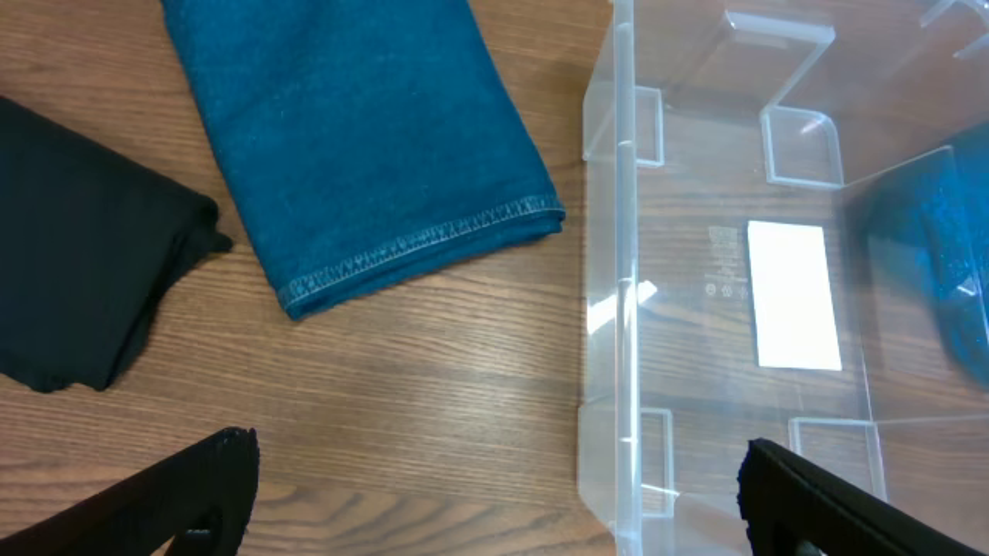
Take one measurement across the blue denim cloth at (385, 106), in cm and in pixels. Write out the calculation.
Real size ≈ 21.1 cm
Edge pixels: (220, 168), (494, 66)
Size in the image = √((494 − 220)² + (168 − 66)²) = 292 px
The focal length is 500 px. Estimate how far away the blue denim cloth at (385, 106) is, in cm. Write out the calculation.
Distance from the camera = focal length × real size ÷ size in the image = 500 × 21.1 ÷ 292 = 36.1 cm
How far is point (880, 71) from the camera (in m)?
0.41
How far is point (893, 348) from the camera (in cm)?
41.0
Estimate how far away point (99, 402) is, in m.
0.33
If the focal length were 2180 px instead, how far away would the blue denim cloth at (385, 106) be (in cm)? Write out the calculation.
Distance from the camera = focal length × real size ÷ size in the image = 2180 × 21.1 ÷ 292 = 157.5 cm
